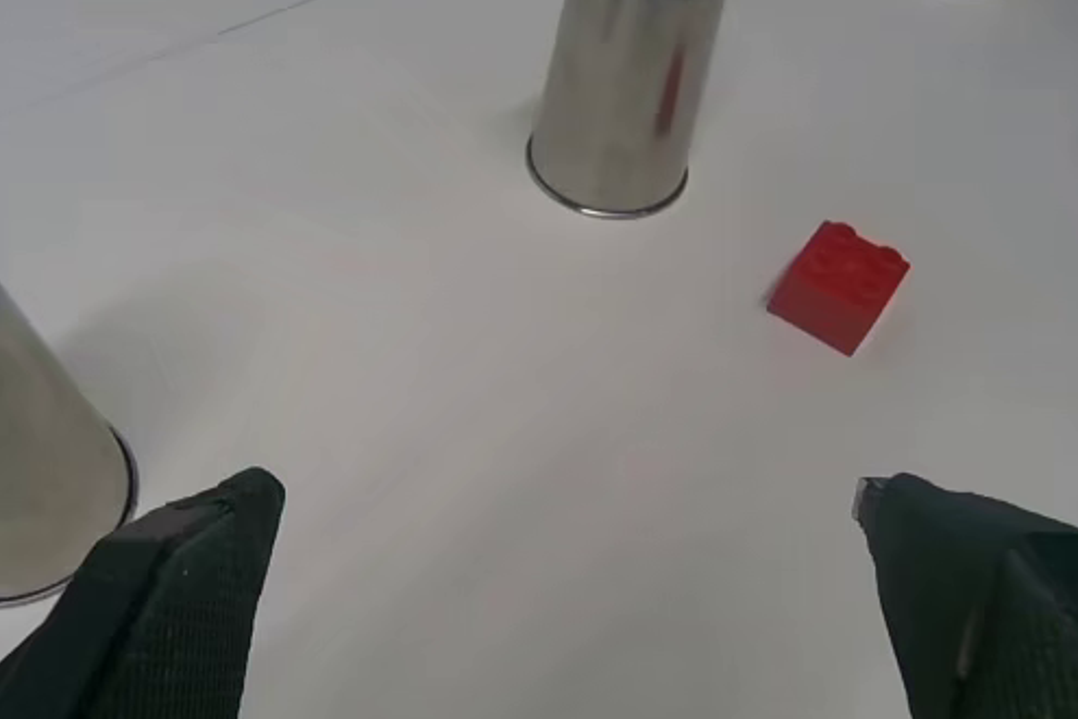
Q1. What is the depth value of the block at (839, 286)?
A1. approx. 265 millimetres

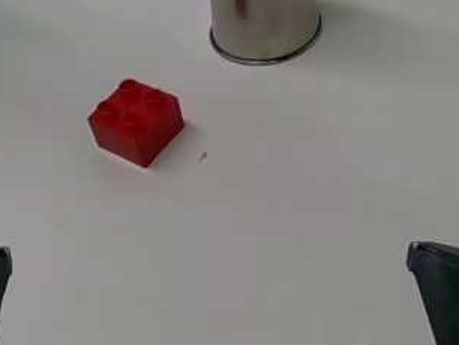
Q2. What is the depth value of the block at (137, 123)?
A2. approx. 264 millimetres

